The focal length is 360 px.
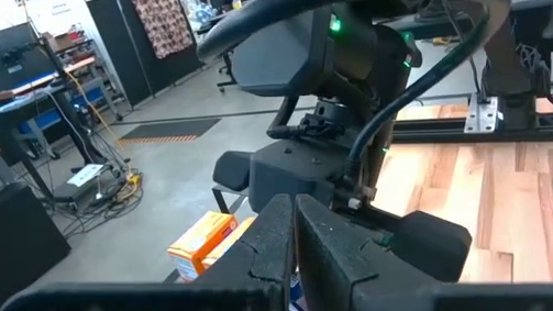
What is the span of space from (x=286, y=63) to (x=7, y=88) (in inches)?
130.67

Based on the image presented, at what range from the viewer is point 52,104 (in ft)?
9.815

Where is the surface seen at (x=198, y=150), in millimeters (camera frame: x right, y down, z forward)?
(-743, -53, 3355)

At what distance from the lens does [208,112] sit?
13.990 ft

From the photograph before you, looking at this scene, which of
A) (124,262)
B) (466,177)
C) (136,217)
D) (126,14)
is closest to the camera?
(466,177)

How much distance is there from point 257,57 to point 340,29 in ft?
0.148

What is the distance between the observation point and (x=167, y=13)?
5532mm

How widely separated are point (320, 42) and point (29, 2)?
19.323 ft

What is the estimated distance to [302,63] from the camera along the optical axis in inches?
6.78

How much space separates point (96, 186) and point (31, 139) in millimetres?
1655

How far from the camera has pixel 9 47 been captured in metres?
2.654

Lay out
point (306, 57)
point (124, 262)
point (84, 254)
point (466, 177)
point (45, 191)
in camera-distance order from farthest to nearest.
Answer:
point (45, 191), point (84, 254), point (124, 262), point (466, 177), point (306, 57)

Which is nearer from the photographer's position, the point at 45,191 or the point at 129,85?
the point at 45,191

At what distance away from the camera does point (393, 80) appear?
0.780ft

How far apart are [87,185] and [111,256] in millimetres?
1081

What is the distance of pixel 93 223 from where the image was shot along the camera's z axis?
2.671 m

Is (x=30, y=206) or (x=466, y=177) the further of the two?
(x=30, y=206)

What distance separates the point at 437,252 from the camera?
0.204 m

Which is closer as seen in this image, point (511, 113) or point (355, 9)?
point (355, 9)

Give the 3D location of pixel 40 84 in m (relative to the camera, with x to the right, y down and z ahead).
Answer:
(-2.093, -0.632, 3.022)

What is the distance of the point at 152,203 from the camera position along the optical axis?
2692 mm

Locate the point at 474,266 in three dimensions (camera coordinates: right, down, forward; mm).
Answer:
(248, 139, 458)

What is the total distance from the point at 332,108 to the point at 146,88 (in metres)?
5.720
